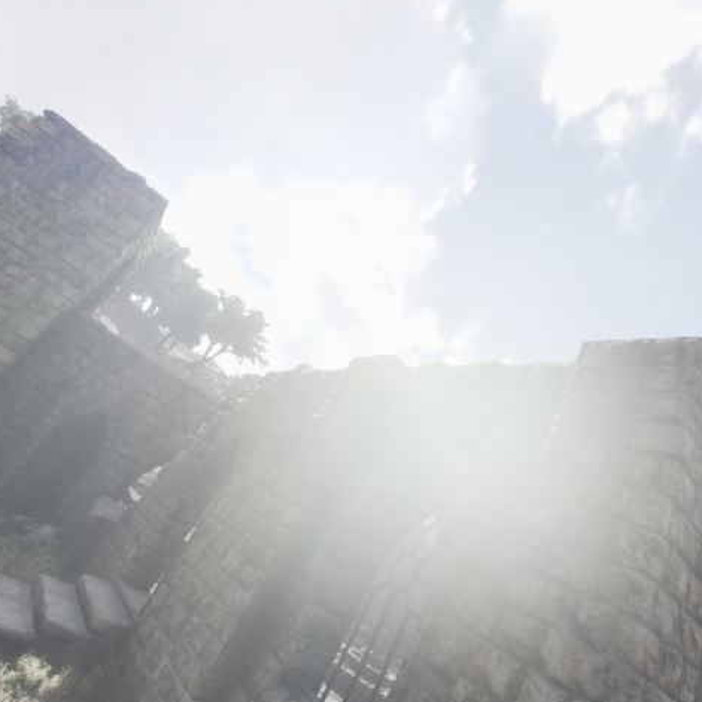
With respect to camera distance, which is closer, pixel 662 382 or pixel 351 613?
pixel 662 382

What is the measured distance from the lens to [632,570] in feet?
11.8

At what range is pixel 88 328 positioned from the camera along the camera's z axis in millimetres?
16772

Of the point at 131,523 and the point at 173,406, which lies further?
the point at 173,406

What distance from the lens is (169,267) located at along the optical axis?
66765 mm

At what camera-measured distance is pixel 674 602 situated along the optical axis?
368 cm

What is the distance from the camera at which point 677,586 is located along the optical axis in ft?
12.2

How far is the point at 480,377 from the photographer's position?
22.6 feet

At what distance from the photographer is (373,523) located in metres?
6.75

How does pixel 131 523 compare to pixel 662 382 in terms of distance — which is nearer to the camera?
pixel 662 382

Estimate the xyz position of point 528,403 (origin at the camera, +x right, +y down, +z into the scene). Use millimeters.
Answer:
(2298, 678, 5928)

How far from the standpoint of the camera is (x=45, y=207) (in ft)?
51.3

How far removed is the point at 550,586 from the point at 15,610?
32.0 feet

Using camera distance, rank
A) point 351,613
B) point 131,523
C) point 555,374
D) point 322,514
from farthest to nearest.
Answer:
point 131,523 > point 322,514 > point 351,613 > point 555,374

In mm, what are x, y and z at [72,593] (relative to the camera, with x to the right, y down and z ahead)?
(-5714, 5064, 10639)

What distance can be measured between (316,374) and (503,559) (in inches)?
284

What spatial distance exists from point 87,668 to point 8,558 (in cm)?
409

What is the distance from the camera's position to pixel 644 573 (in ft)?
11.5

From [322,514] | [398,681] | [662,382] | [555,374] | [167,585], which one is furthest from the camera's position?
[167,585]

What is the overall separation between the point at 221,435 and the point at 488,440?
8.67m

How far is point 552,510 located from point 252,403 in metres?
9.62

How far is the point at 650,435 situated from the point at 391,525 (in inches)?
150

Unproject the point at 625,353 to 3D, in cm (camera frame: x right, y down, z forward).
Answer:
(297, 4, 486)
